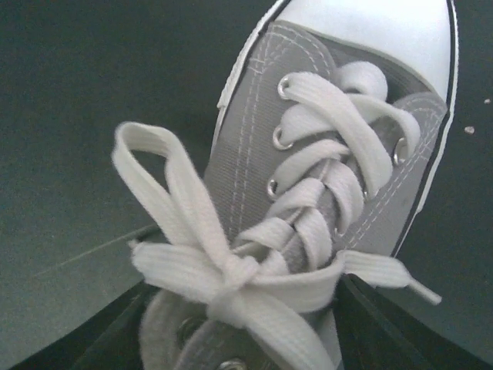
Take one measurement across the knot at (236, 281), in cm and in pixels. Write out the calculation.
True span ~ 1.4 cm
Edge pixels: (224, 321), (245, 257)
Span in the image = sqrt((245 - 224)**2 + (321 - 257)**2) = 67 px
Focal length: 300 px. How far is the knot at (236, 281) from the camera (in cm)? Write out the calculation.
Depth = focal length * true span / span in the image = 300 * 1.4 / 67 = 6.3 cm
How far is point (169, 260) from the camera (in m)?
0.070
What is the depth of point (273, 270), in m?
0.069
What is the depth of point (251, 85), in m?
0.102
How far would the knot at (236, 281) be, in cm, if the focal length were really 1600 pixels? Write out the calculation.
Depth = focal length * true span / span in the image = 1600 * 1.4 / 67 = 33.4 cm
